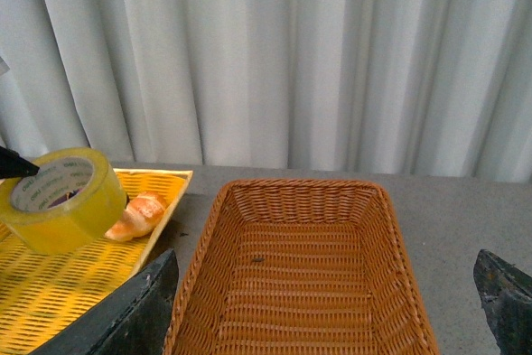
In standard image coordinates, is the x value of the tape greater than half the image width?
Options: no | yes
no
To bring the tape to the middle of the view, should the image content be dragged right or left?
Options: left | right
right
